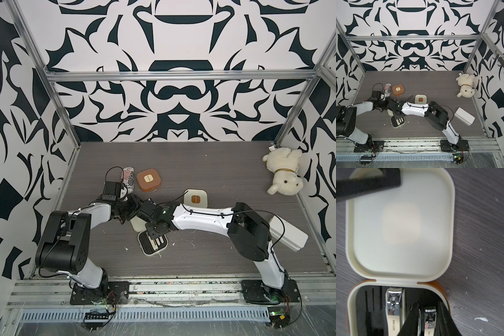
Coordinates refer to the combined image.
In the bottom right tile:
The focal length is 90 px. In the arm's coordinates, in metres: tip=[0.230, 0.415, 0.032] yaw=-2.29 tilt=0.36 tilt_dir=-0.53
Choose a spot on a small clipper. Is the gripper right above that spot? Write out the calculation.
Small clipper: at (430, 320)
Going straight down, the gripper lands at: (434, 296)
Offset right in the picture ~ 0.000 m
Offset up in the picture ~ 0.006 m, ignoring height (the point only appears below the landing spot because of the viewpoint)
Picture right, in the arm's axes = (cos(yaw), sin(yaw)) = (cos(-2.29), sin(-2.29)) = (-0.659, -0.752)
Picture up, in the arm's axes = (-sin(yaw), cos(yaw)) = (0.752, -0.659)
Move = offset right * picture right + offset up * picture up = 0.000 * (-0.659, -0.752) + 0.006 * (0.752, -0.659) = (0.005, -0.004) m
Goal = tip + move = (0.230, 0.415) + (0.005, -0.004) = (0.235, 0.411) m
Length of the move = sqrt(0.005**2 + (-0.004)**2) = 0.006 m
Lined up (within 0.02 m)? 0.006 < 0.02, so yes
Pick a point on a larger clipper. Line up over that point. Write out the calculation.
Larger clipper: at (394, 306)
Going straight down, the gripper lands at: (434, 296)
Offset right in the picture ~ -0.040 m
Offset up in the picture ~ -0.002 m
Picture right, in the arm's axes = (cos(yaw), sin(yaw)) = (cos(-2.29), sin(-2.29)) = (-0.659, -0.752)
Picture up, in the arm's axes = (-sin(yaw), cos(yaw)) = (0.752, -0.659)
Move = offset right * picture right + offset up * picture up = -0.040 * (-0.659, -0.752) + (-0.002) * (0.752, -0.659) = (0.025, 0.031) m
Goal = tip + move = (0.230, 0.415) + (0.025, 0.031) = (0.255, 0.446) m
Length of the move = sqrt(0.025**2 + 0.031**2) = 0.040 m
Lined up to begin with (within 0.02 m)? 0.040 >= 0.02, so no
